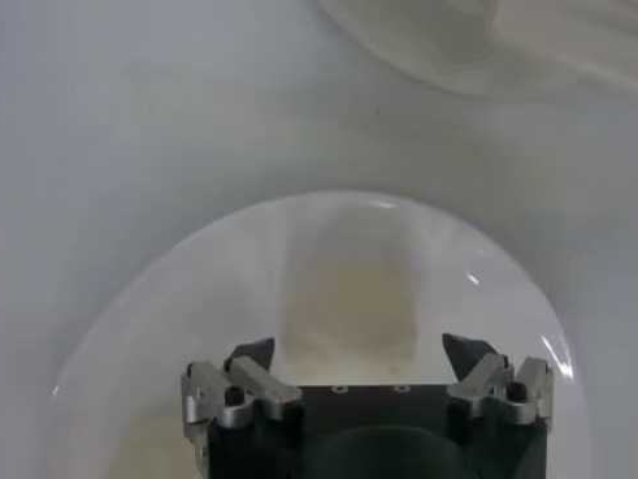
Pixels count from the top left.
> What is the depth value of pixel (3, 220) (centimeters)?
Approx. 22.7 cm
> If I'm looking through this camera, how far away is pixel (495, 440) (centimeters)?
Approx. 13.6 cm
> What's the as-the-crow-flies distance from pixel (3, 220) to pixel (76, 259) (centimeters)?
Approx. 4.0 cm
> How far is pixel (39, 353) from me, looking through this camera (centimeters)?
Approx. 22.9 cm
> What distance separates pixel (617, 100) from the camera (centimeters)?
Approx. 29.6 cm
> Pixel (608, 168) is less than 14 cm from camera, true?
No
